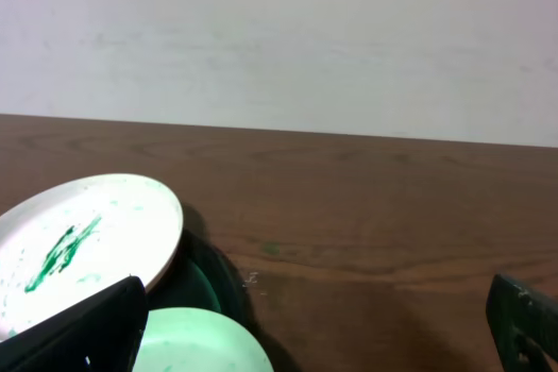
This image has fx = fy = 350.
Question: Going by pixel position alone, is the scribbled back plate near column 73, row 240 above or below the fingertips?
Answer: Above.

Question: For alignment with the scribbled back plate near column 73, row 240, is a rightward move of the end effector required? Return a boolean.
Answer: False

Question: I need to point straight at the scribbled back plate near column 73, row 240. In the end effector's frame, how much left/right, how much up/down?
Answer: Left: 22.7 centimeters, down: 11.8 centimeters.

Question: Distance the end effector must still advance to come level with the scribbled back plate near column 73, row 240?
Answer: 19.9 centimeters.

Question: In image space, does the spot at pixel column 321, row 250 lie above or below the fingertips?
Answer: Above.

